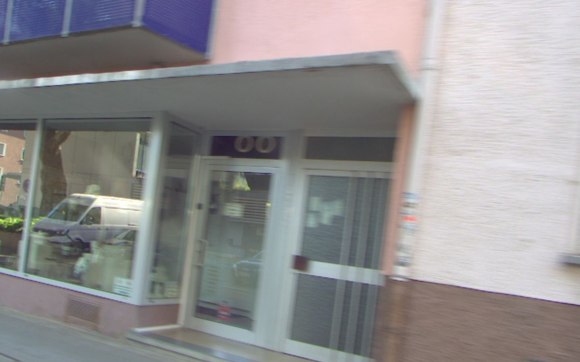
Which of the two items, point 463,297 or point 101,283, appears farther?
point 101,283

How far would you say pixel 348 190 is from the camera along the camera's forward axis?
558 centimetres

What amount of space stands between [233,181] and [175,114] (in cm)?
388

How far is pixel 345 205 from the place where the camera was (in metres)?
5.61

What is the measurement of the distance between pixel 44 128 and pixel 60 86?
177 centimetres

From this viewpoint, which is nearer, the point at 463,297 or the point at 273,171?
the point at 463,297

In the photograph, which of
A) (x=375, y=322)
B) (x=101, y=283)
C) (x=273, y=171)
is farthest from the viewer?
(x=101, y=283)

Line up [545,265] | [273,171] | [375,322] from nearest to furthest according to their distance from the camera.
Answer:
[545,265] → [375,322] → [273,171]

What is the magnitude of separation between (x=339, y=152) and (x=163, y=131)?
2.00 meters

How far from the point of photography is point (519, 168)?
421 centimetres

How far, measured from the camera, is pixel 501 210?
421 centimetres

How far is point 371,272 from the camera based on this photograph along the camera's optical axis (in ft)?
17.6

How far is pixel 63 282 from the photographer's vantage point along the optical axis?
611cm

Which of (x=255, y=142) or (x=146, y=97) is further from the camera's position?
(x=255, y=142)

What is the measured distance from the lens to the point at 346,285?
5.43 metres

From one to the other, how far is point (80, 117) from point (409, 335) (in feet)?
15.3

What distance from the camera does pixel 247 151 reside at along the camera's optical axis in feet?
20.4

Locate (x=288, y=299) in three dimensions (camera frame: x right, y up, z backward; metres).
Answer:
(-0.02, -1.28, -5.65)

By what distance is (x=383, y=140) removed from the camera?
5511 millimetres

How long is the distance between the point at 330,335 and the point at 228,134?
2.64 m

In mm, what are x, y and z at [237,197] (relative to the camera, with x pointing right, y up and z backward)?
(-1007, -294, -9611)

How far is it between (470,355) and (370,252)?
1.56m

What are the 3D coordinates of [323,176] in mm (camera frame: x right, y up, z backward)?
(351, 41, -5716)
